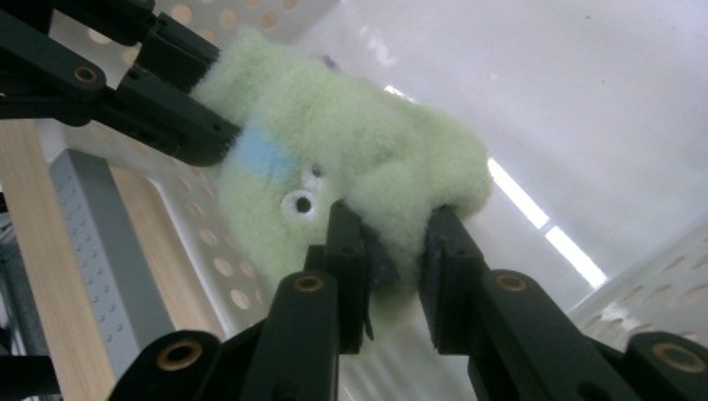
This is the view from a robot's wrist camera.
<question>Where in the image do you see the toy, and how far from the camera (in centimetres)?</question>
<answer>(351, 151), 8.5 cm</answer>
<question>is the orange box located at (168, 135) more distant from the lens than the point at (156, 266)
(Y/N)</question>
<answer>I'd need a view that shows the orange box, and this one doesn't.</answer>
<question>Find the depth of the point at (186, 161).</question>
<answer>12.3 cm</answer>
